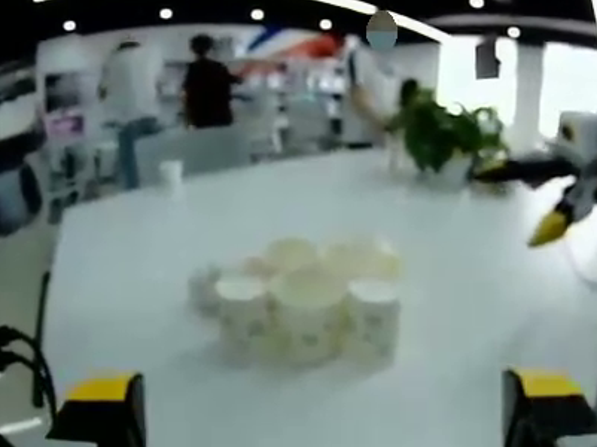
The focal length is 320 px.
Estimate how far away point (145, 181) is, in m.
0.983
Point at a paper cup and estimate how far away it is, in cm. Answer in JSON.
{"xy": [374, 307], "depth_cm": 28.2}
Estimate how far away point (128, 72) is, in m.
1.765
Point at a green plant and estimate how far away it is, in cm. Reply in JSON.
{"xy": [436, 134], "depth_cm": 83.6}
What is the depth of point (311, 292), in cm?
29.7
